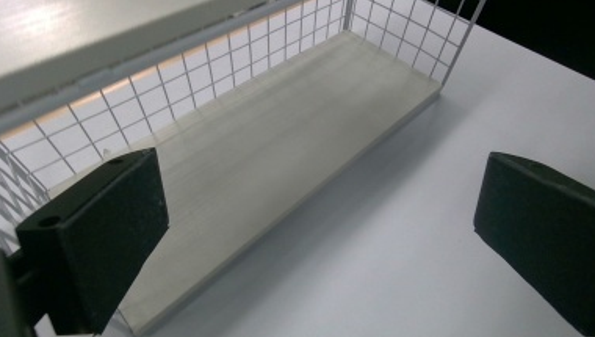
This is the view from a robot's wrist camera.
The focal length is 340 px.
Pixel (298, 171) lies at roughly 309 millimeters from the camera.
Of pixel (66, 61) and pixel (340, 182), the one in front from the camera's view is pixel (66, 61).
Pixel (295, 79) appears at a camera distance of 388 millimeters.
